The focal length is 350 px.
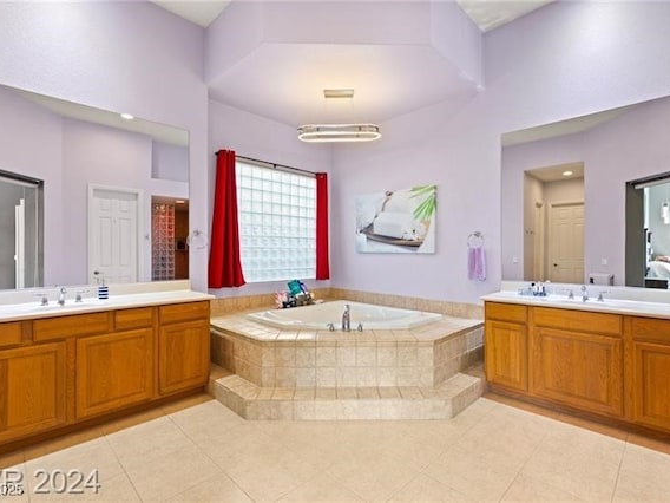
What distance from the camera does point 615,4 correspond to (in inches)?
108

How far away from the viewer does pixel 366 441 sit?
222cm

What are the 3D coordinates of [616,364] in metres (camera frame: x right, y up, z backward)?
(1.88, -0.75, -2.32)

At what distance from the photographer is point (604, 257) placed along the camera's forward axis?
284 centimetres

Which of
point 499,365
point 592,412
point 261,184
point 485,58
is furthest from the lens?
point 261,184

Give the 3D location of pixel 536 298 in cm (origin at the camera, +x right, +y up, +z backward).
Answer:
(164, -38, -283)

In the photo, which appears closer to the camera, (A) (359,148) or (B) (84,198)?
(B) (84,198)

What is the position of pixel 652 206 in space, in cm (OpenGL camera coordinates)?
(238, 34, -260)

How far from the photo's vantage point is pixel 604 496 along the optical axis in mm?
1735

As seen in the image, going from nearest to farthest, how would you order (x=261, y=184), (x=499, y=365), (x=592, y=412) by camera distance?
(x=592, y=412)
(x=499, y=365)
(x=261, y=184)

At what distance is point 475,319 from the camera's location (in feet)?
11.6

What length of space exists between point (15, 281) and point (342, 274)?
3.37 meters

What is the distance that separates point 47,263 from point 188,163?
4.76ft

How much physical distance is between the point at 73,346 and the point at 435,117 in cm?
392

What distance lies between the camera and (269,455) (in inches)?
82.0

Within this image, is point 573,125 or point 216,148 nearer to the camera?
point 573,125

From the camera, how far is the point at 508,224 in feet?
11.0

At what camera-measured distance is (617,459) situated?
80.2 inches

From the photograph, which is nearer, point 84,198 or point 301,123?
point 84,198

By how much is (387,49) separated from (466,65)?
909 mm

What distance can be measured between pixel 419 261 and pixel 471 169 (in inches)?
45.6

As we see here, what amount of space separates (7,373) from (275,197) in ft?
9.83

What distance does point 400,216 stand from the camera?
4242 mm
